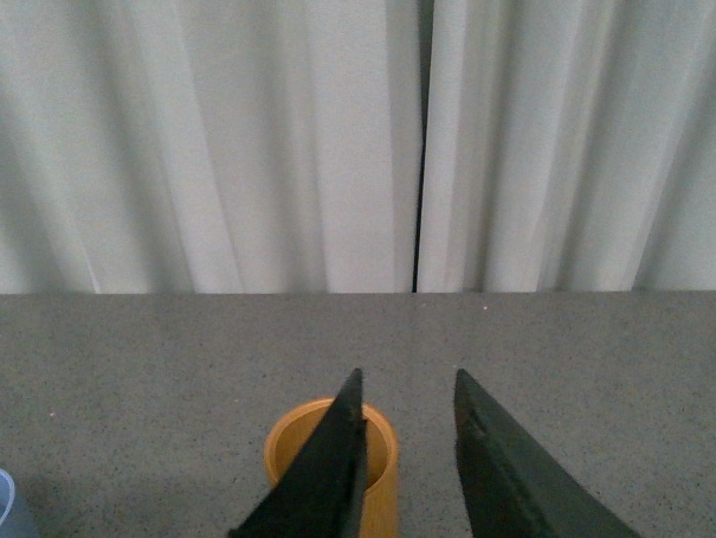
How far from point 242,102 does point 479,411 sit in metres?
0.545

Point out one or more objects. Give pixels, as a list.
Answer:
- holder (295, 449)

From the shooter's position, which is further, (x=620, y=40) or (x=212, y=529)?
(x=620, y=40)

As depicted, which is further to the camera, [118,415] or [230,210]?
[230,210]

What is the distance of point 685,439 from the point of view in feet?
1.436

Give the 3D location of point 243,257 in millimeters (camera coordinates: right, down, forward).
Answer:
(-159, -15, 653)

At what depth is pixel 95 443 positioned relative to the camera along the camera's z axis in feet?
1.482

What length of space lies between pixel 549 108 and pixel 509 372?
0.309m

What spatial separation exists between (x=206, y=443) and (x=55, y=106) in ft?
1.417

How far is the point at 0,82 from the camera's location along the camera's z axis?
56.7 centimetres

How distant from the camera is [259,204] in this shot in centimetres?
62.8

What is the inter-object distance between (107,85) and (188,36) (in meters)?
0.140

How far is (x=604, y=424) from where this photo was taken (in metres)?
0.456

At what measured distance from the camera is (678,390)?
49.3cm

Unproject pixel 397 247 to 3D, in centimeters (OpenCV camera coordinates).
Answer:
(5.3, -3.0, 64.1)

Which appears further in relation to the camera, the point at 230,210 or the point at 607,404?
the point at 230,210

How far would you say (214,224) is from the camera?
0.627 m

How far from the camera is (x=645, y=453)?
426 millimetres
